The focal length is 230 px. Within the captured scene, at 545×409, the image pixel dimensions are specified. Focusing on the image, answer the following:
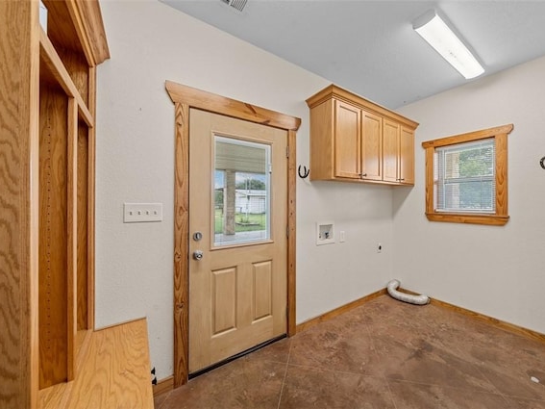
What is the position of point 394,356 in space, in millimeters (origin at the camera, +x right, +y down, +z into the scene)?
(1037, 1285, 1909)

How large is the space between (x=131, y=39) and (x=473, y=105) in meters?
3.35

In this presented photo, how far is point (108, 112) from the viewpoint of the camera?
146 cm

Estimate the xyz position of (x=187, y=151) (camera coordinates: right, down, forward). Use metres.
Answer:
(-0.61, -0.38, 1.69)

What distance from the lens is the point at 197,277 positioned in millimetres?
1746

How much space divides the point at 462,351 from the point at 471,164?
1998 mm

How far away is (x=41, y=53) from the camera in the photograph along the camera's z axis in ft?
2.30

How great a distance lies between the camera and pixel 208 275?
179cm

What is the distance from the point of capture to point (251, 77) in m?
2.01

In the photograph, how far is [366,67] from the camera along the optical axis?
2.31 m

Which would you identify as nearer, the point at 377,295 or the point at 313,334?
the point at 313,334

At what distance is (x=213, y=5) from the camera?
1624 millimetres

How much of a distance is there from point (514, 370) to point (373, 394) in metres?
1.21

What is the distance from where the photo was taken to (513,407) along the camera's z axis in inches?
55.6

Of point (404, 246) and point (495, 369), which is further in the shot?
point (404, 246)

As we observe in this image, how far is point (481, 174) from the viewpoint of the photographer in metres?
2.54

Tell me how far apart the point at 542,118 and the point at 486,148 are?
48 centimetres

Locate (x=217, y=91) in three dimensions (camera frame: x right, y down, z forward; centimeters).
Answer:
(-43, -89, 183)

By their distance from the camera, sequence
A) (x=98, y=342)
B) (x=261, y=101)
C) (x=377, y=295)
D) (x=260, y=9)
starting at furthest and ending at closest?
1. (x=377, y=295)
2. (x=261, y=101)
3. (x=260, y=9)
4. (x=98, y=342)

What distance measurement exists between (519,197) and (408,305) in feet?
5.46

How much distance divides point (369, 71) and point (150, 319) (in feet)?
9.68

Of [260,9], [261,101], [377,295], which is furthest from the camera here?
[377,295]

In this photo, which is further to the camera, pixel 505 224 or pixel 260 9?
pixel 505 224
